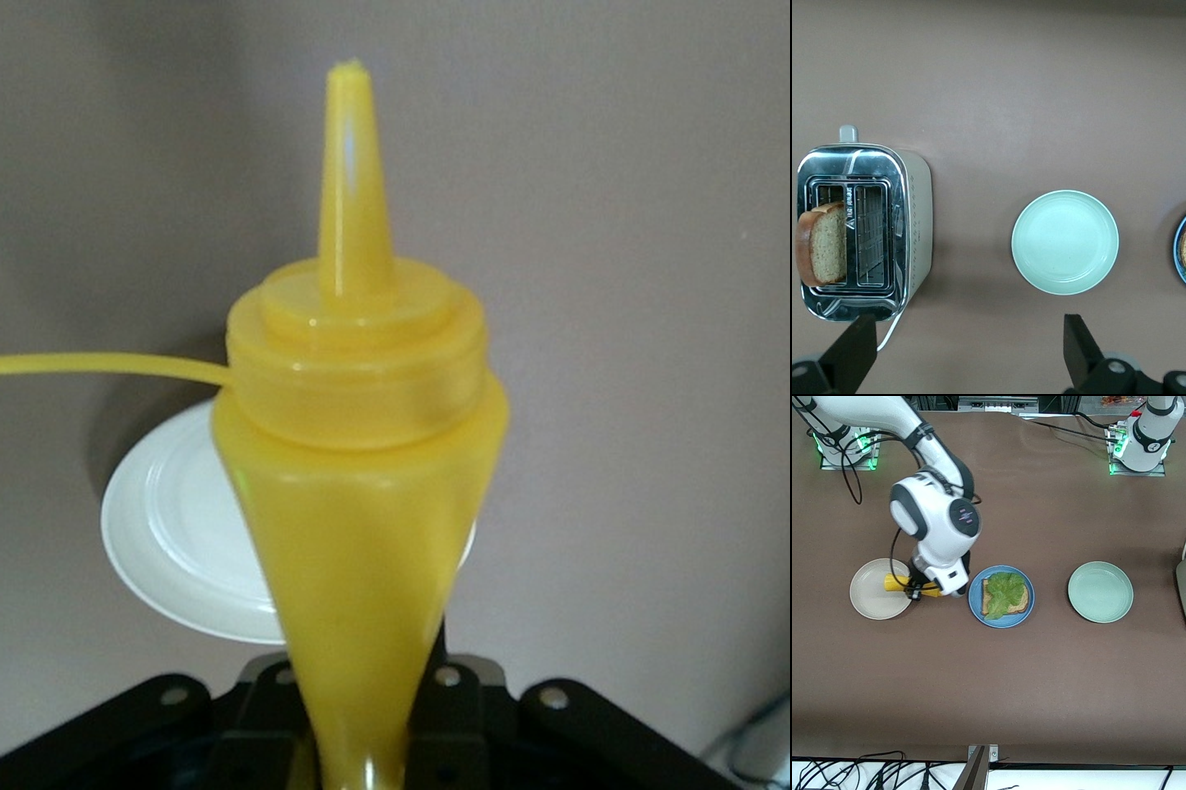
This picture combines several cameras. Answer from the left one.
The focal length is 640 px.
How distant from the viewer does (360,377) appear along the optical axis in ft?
0.293

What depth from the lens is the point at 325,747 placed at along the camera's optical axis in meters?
0.113

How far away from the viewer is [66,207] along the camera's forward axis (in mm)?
269

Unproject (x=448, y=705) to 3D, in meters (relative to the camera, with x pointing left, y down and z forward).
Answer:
(-0.009, 0.053, 0.108)

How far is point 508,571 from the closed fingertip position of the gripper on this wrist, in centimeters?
27.4

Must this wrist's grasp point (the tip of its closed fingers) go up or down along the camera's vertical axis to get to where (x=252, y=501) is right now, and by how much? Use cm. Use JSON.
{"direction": "up", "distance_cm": 4.5}

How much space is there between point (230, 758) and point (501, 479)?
0.293 metres

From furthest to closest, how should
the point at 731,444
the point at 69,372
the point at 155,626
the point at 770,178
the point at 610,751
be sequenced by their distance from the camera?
1. the point at 155,626
2. the point at 731,444
3. the point at 69,372
4. the point at 770,178
5. the point at 610,751

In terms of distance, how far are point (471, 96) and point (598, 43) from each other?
53 mm

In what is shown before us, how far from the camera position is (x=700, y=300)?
1.022ft

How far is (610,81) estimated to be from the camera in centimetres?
25.2

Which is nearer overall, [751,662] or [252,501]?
[252,501]

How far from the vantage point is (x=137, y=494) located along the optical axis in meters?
0.337

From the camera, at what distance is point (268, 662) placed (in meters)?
0.123

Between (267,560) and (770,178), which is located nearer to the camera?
(267,560)

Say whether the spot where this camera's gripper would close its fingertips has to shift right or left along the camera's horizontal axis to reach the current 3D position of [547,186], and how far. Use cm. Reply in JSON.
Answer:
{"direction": "right", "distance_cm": 6.9}

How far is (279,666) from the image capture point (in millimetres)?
120

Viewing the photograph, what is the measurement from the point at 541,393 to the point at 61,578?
306 mm

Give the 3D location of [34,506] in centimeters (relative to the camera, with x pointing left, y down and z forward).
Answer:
(19.8, 6.1, 35.8)

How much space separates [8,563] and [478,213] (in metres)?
0.334

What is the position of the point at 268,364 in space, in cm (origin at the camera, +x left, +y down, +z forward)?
(1.8, -0.4, 9.0)

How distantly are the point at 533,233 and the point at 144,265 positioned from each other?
17.4cm

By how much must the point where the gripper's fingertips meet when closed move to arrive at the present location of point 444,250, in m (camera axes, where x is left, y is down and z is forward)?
(-0.025, -0.126, 0.125)

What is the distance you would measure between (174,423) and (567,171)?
0.215m

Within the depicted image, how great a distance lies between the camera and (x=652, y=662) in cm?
49.7

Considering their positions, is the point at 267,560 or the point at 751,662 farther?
the point at 751,662

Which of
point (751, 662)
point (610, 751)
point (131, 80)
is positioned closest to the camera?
point (610, 751)
